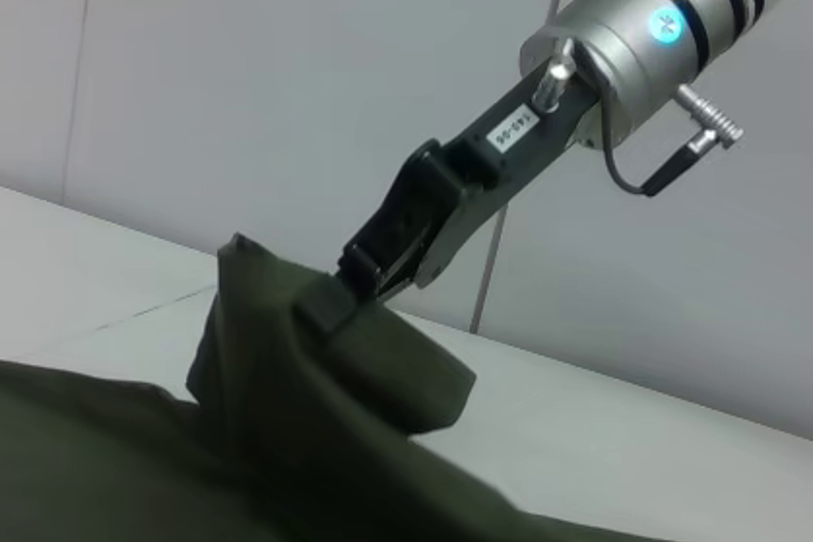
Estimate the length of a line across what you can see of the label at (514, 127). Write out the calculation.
Actual size: about 2.2 cm
Endpoints: (493, 147), (532, 112)
Size in the image = sqrt((532 - 493)^2 + (147 - 112)^2) = 52 px
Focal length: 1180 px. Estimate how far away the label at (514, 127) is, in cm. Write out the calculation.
Distance from the camera = focal length * actual size / size in the image = 1180 * 2.2 / 52 = 49.9 cm
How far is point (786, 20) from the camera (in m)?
0.758
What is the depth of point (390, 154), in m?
0.882
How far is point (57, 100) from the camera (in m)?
0.986
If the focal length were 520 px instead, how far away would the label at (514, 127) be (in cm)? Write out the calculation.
Distance from the camera = focal length * actual size / size in the image = 520 * 2.2 / 52 = 22.0 cm
